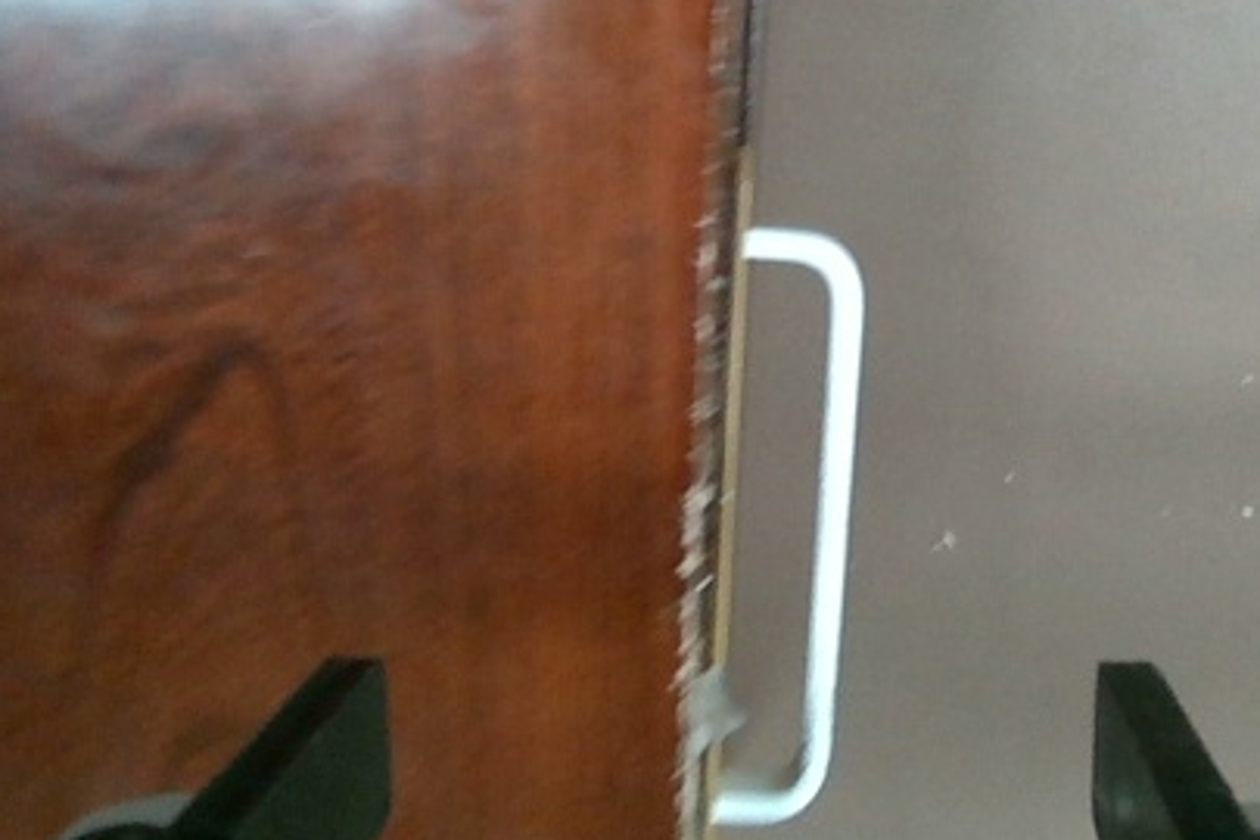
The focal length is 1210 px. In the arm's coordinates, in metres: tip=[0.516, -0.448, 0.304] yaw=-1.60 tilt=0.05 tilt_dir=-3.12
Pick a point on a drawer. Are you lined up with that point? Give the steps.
Drawer: at (707, 443)
Spot straight below the gripper: (787, 315)
Error right in the image ≈ -0.013 m
Error up in the image ≈ 0.010 m (measured in the arm's xy plane; from this camera angle, the point appears below the landing spot)
Image right, in the arm's axes = (cos(yaw), sin(yaw)) = (cos(-1.60), sin(-1.60)) = (-0.029, -1.000)
Image up, in the arm's axes = (-sin(yaw), cos(yaw)) = (1.000, -0.029)
Move = error right × image right + error up × image up = -0.013 × (-0.029, -1.000) + 0.010 × (1.000, -0.029) = (0.010, 0.013) m
New position = tip + move = (0.516, -0.448) + (0.010, 0.013) = (0.526, -0.435) m
Distance to move = √(0.010² + 0.013²) = 0.016 m
Lined up (within 0.02 m)? 0.016 < 0.02, so yes
